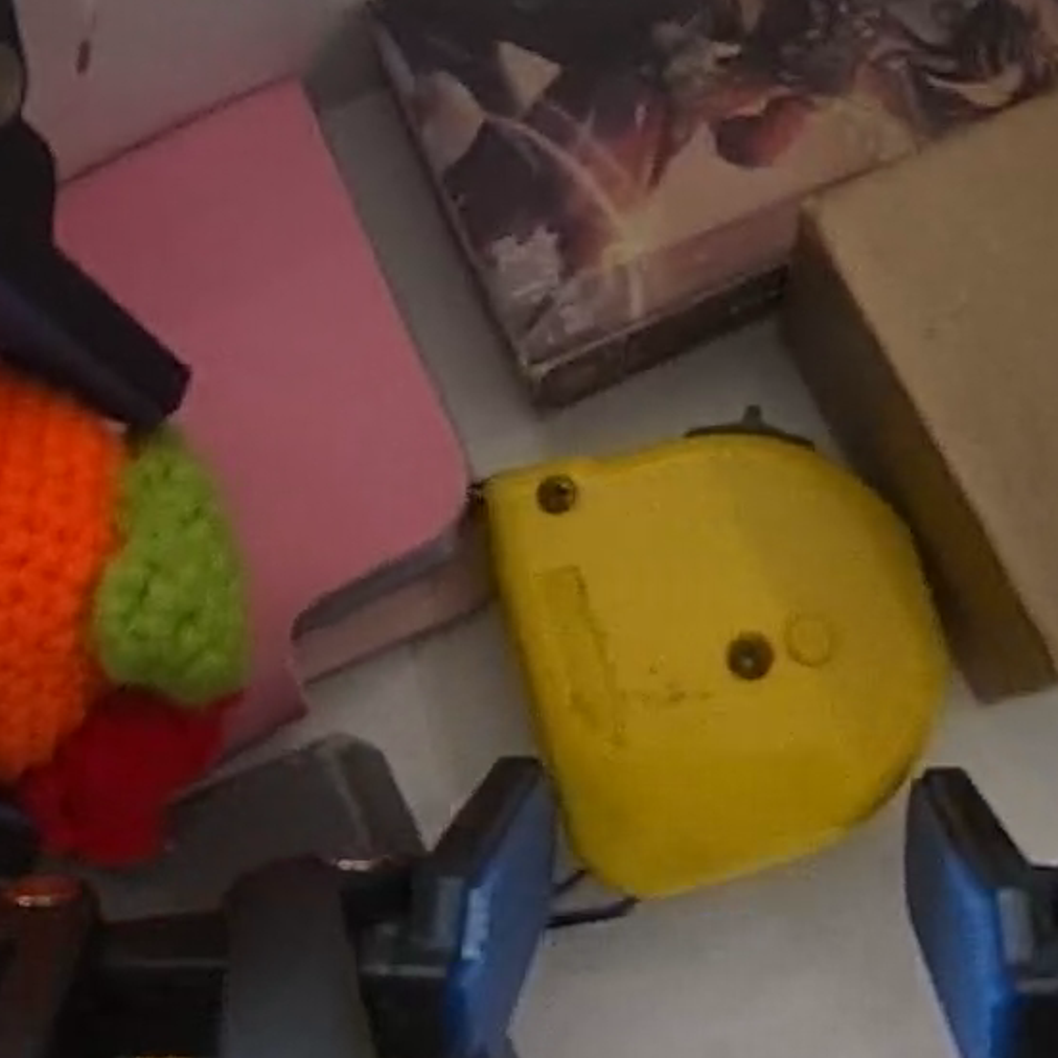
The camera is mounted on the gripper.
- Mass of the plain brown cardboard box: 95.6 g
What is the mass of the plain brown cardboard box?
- The mass of the plain brown cardboard box is 95.6 g.
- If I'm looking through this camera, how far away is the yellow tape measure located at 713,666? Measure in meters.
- It's 0.154 m away.
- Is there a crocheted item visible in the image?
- Yes, there is.
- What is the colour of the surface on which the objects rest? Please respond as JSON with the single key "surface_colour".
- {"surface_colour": "white"}
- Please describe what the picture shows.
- The picture shows a yellow tape measure between blue-padded gripper fingers on a pale surface, surrounded by a pink item, a brown cardboard box, an illustrated box and a colourful crocheted item.
